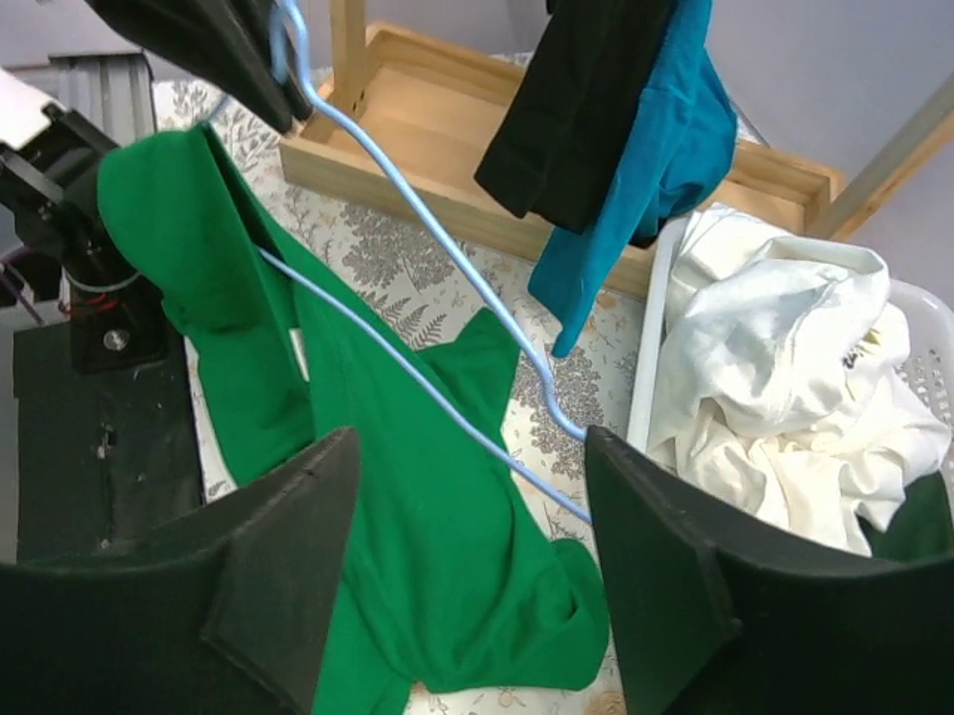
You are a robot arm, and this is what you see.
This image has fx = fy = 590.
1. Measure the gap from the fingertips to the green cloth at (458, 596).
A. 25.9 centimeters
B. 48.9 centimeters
A. 25.9 centimeters
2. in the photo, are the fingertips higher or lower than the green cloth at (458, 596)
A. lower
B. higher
B. higher
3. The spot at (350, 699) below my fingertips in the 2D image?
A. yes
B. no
A. yes
